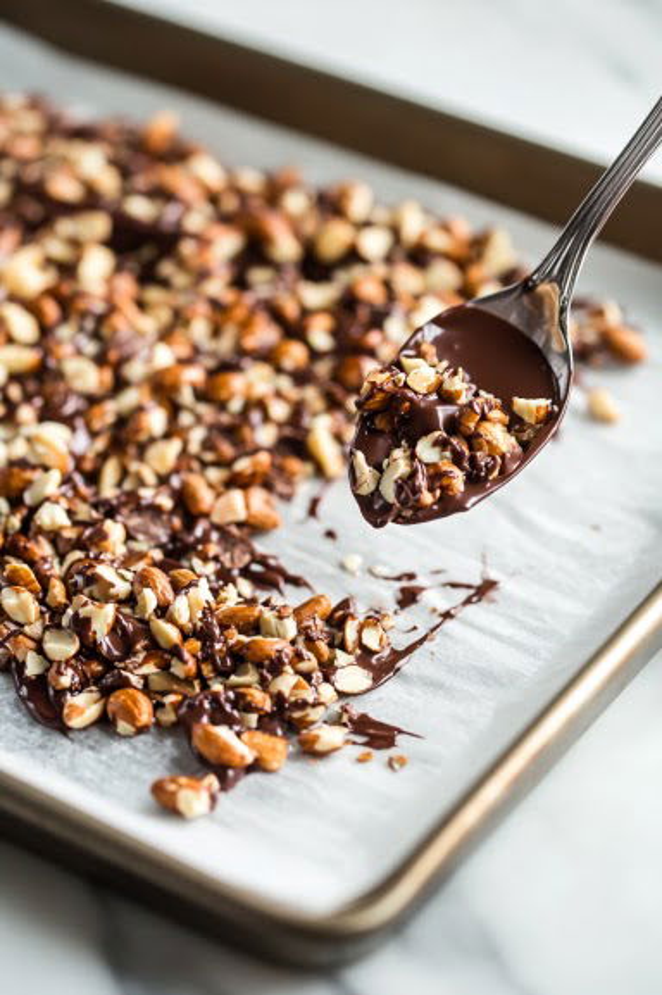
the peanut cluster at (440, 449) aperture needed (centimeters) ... 5.3
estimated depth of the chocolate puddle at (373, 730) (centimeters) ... 55.6
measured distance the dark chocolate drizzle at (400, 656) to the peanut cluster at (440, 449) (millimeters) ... 57
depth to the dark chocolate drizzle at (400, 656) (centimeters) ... 57.6
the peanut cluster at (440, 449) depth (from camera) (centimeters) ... 56.1
